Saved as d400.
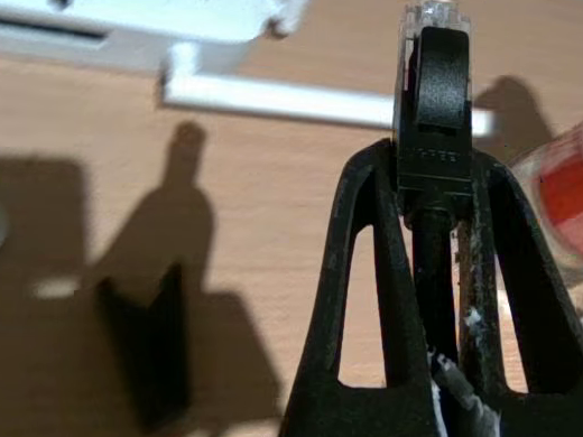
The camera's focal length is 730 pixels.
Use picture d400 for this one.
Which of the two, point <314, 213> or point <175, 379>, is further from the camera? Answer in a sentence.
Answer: In terms of distance to the camera, between point <314, 213> and point <175, 379> the larger belongs to point <314, 213>.
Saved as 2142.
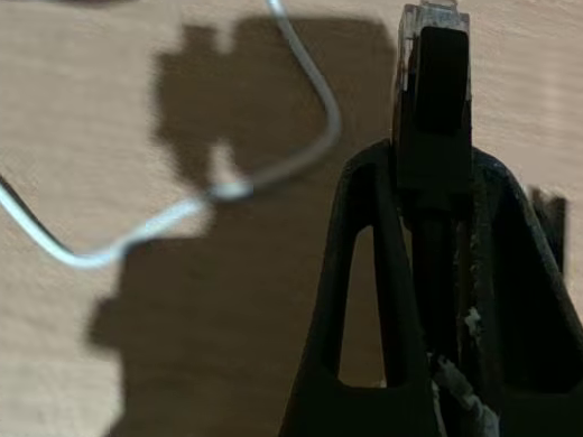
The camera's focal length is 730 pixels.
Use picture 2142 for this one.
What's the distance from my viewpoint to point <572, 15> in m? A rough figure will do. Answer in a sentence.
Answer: The image puts point <572, 15> at a depth of 0.22 m.
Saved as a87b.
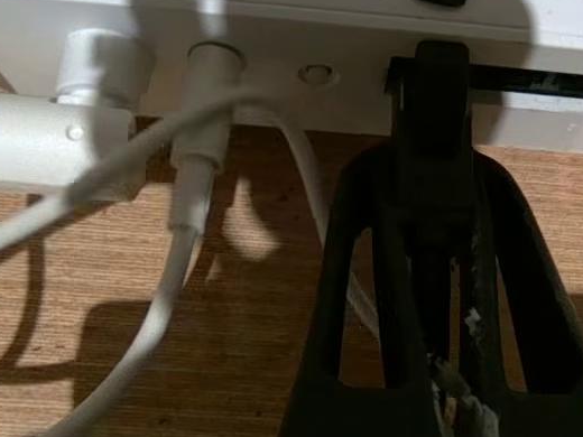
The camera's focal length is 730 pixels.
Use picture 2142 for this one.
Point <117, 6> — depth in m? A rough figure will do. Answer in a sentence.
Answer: The estimated depth of point <117, 6> from the camera is 0.21 m.
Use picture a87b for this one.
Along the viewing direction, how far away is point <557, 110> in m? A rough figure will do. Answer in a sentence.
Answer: The image puts point <557, 110> at a depth of 0.11 m.
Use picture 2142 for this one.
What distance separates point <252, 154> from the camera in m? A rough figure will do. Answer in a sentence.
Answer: The distance between the lens and point <252, 154> is 0.20 m.
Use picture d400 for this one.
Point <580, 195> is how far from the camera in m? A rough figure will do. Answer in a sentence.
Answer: Point <580, 195> has a depth from the camera of 0.29 m.
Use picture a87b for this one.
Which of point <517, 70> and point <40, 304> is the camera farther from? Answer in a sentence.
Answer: Depth comparison of point <517, 70> and point <40, 304>: the farther is point <40, 304>.
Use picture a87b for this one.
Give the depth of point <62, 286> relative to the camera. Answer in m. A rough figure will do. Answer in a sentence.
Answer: Seen from the camera, point <62, 286> lies at a depth of 0.14 m.
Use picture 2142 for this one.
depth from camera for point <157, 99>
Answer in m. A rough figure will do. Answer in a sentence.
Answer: Point <157, 99> is at a depth of 0.20 m.
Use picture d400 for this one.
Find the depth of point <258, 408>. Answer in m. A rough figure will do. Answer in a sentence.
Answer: Point <258, 408> is at a depth of 0.30 m.
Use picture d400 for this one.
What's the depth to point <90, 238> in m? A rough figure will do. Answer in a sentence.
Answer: The depth at point <90, 238> is 0.30 m.
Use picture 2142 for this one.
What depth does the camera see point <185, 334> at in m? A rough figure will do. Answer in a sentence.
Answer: The camera sees point <185, 334> at a depth of 0.19 m.
